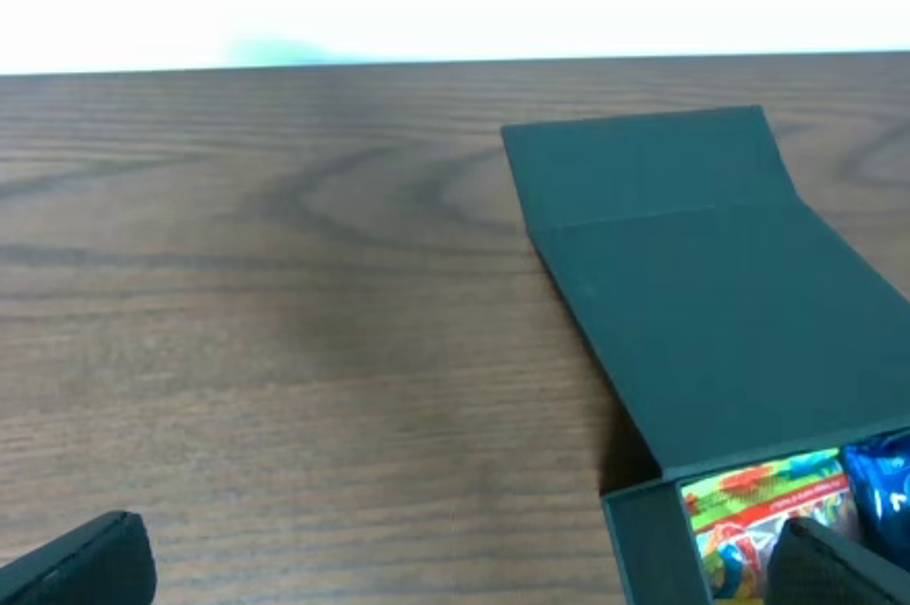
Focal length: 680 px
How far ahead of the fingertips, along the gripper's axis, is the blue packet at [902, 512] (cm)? Roughly 20.1 centimetres
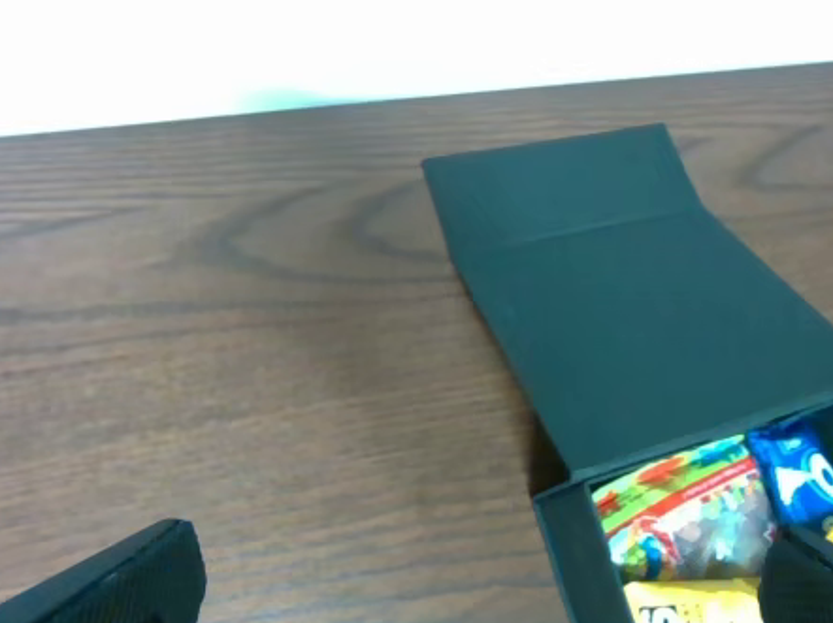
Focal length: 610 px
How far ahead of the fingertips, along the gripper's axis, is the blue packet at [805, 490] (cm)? Roughly 21.1 centimetres
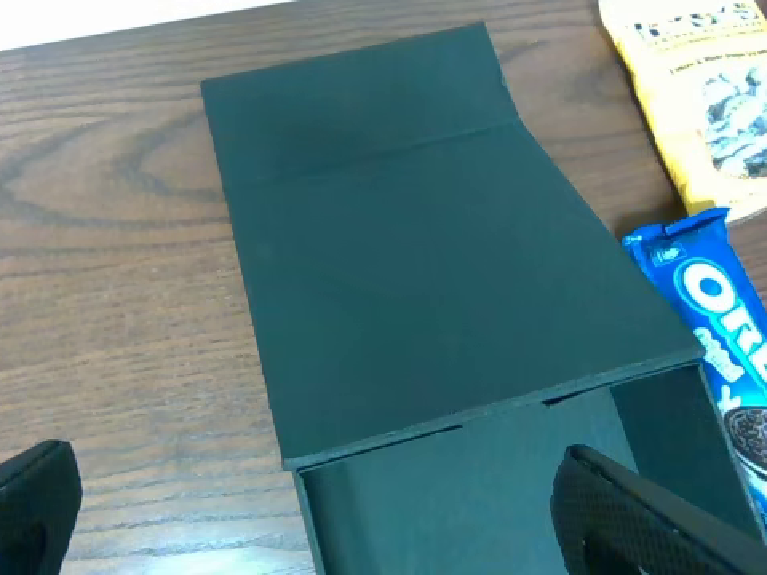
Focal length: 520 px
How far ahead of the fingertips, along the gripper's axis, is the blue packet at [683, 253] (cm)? Roughly 20.7 centimetres
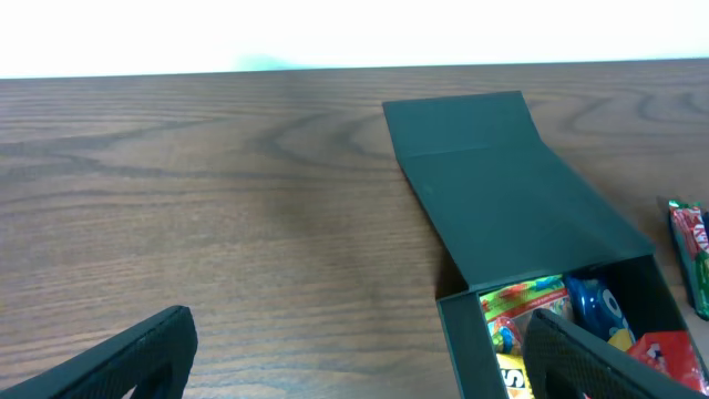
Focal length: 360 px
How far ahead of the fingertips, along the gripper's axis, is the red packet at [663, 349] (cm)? Roughly 14.8 centimetres
